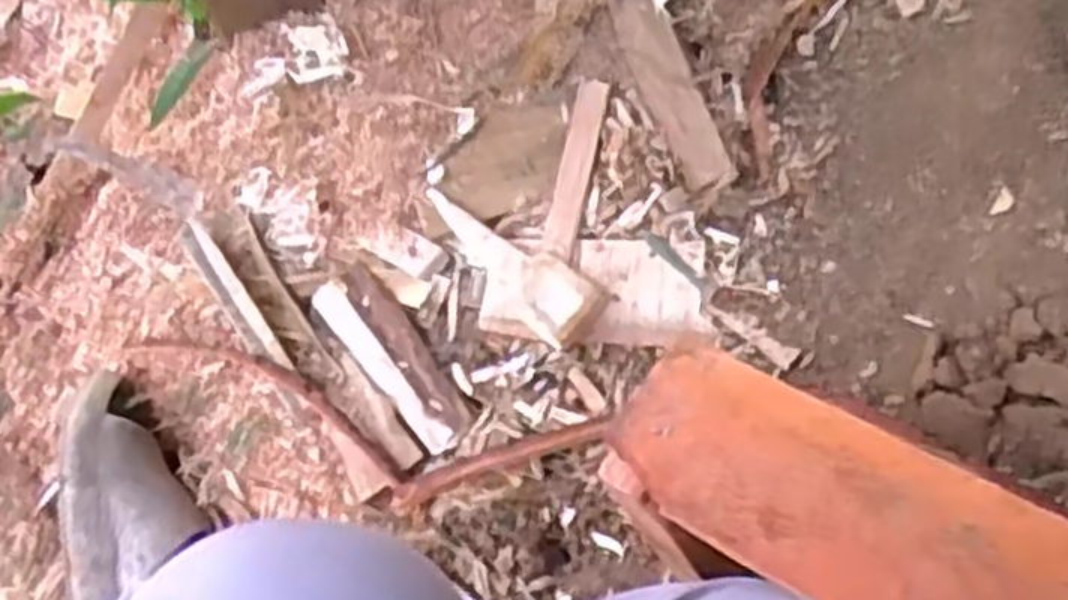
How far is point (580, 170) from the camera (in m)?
0.823
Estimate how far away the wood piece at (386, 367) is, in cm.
82.9
